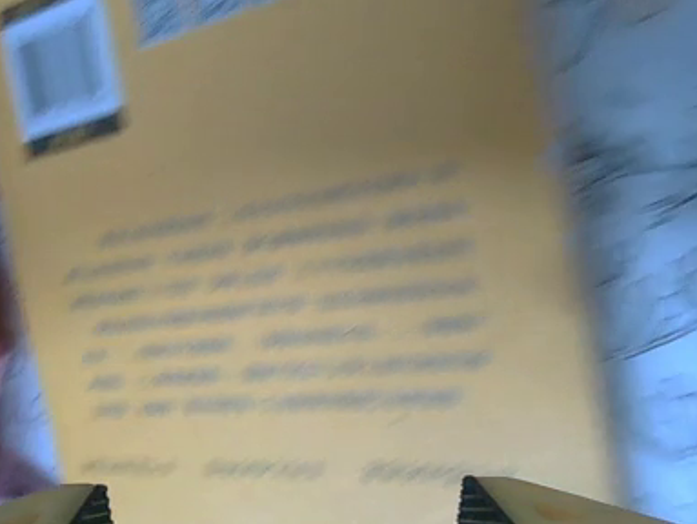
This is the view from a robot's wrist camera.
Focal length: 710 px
(1) How much further away from here is the spot at (548, 13) than the spot at (0, 521)? Give it in inches. Digits only.
Solution: 2.4
(2) How much further away from here is the spot at (146, 90) than the spot at (554, 348)? Give it in inches. Digits only.
Solution: 0.9
(3) Distance of the spot at (388, 308) from camera < 3in? (yes/no)
Solution: No.
(4) What distance separates the spot at (317, 452) from the camera? Give it in inches. Digits only.
Solution: 6.2
(5) Can you tell how far the spot at (97, 88) is from the camera? Give it in inches. Digits only.
Solution: 6.4
